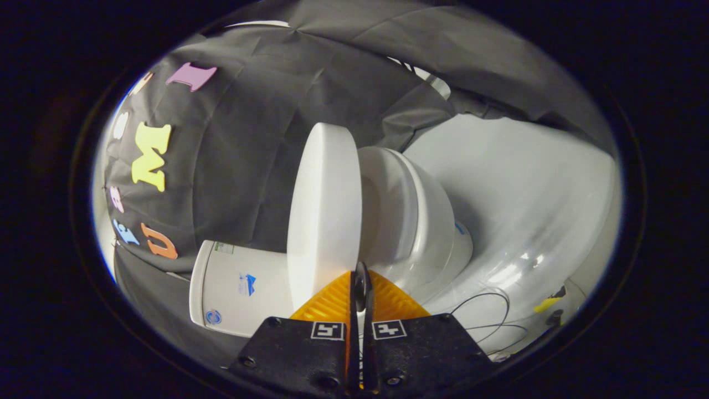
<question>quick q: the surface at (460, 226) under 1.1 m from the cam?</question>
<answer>yes</answer>
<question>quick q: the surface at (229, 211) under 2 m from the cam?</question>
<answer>yes</answer>
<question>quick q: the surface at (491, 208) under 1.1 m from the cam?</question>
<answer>yes</answer>
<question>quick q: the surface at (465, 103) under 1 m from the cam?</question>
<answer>yes</answer>
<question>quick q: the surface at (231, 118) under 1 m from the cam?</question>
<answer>yes</answer>
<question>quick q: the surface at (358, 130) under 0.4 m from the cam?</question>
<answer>no</answer>
